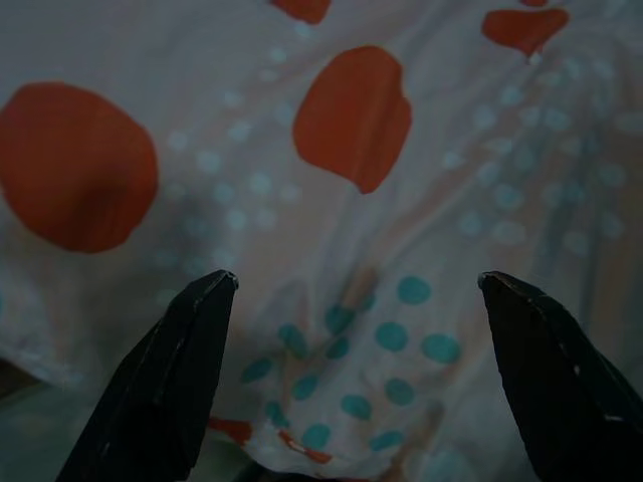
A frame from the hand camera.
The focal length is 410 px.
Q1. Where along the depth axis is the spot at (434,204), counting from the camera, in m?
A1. 0.186m

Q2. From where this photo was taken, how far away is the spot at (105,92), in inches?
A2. 5.9in

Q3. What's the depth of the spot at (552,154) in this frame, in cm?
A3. 20.9cm

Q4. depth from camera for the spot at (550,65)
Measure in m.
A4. 0.220m

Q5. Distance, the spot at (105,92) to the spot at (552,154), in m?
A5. 0.205m

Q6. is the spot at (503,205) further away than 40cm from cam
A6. no

